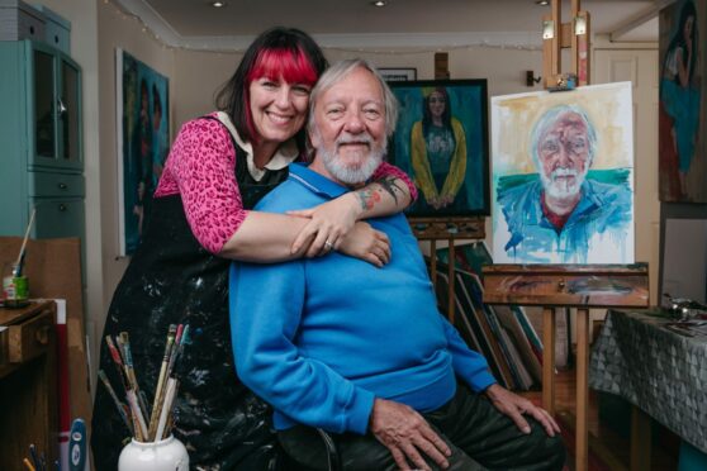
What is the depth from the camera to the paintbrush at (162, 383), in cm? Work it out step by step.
Edge pixels: (174, 324), (150, 438)
Physical size parallel to the image plane ≈ 17.3 cm
Apparent size = √((174 − 150)² + (438 − 324)²) = 116 px
Focal length ≈ 760 px
Depth = focal length × physical size ÷ apparent size = 760 × 17.3 ÷ 116 = 113.3 cm
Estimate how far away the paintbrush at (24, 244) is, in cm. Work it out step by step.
Edge pixels: (32, 207), (16, 277)
Physical size parallel to the image plane ≈ 25.2 cm
Apparent size = √((32 − 16)² + (277 − 207)²) = 72 px
Depth = focal length × physical size ÷ apparent size = 760 × 25.2 ÷ 72 = 266.0 cm
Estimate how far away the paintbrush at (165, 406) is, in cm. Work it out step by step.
Edge pixels: (174, 377), (159, 441)
Physical size parallel to the image plane ≈ 9.8 cm
Apparent size = √((174 − 159)² + (441 − 377)²) = 66 px
Depth = focal length × physical size ÷ apparent size = 760 × 9.8 ÷ 66 = 112.8 cm
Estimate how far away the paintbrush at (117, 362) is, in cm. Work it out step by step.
Edge pixels: (108, 335), (129, 389)
Physical size parallel to the image plane ≈ 8.8 cm
Apparent size = √((129 − 108)² + (389 − 335)²) = 58 px
Depth = focal length × physical size ÷ apparent size = 760 × 8.8 ÷ 58 = 115.3 cm
